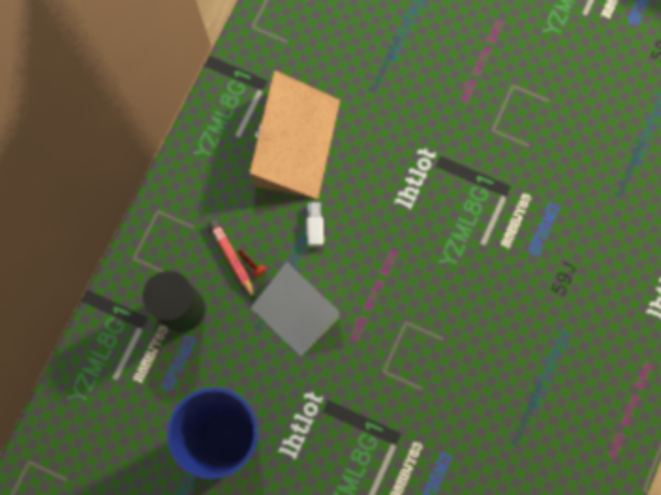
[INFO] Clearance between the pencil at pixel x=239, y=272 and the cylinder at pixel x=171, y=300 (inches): 1.5 inches
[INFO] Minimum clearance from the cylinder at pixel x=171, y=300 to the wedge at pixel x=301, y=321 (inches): 1.7 inches
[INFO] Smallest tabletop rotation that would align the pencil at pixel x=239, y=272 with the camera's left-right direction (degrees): 61°
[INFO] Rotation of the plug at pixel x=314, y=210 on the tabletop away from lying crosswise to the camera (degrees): 88°
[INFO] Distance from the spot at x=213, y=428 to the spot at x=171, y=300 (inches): 5.2 inches
